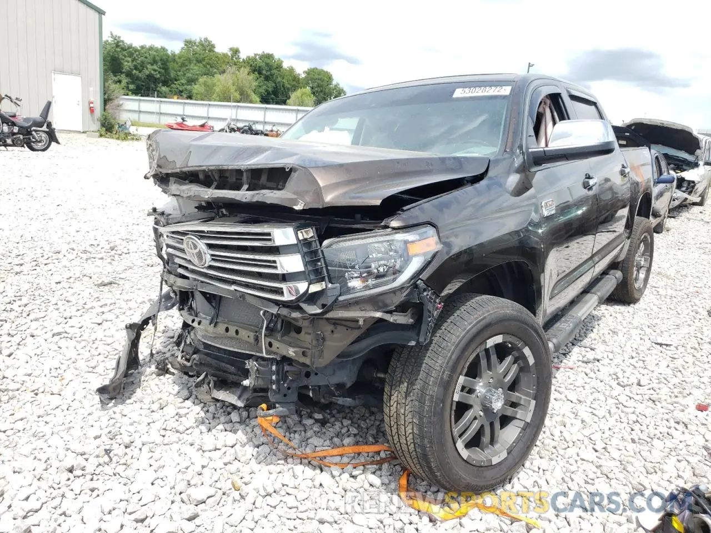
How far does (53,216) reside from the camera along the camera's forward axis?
7.26m

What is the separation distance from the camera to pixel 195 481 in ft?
8.22

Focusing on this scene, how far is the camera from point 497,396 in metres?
2.43

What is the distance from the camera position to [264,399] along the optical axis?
2574 millimetres

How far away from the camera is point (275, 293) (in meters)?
2.10

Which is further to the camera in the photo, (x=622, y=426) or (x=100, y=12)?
(x=100, y=12)

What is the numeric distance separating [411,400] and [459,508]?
654mm

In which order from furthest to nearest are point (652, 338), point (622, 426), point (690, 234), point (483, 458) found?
1. point (690, 234)
2. point (652, 338)
3. point (622, 426)
4. point (483, 458)

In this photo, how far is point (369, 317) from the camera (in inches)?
79.4

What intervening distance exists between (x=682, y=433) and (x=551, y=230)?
147 centimetres

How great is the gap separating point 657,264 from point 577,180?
5.12 metres

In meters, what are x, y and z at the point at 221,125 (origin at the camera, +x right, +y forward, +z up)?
(-8.50, 32.56, 8.93)

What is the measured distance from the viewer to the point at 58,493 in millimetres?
2396

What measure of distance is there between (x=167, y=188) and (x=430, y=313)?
149cm

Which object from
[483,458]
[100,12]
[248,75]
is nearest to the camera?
[483,458]

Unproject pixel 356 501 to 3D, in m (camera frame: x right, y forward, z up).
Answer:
(0.01, 2.44, -1.12)

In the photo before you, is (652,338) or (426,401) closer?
(426,401)

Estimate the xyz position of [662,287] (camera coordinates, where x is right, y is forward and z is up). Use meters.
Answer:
(3.68, 6.14, -0.26)

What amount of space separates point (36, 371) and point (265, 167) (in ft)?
8.04

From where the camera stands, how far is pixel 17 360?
352cm

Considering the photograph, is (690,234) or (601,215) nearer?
(601,215)

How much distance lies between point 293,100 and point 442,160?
70.6 m

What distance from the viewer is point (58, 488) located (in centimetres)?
243
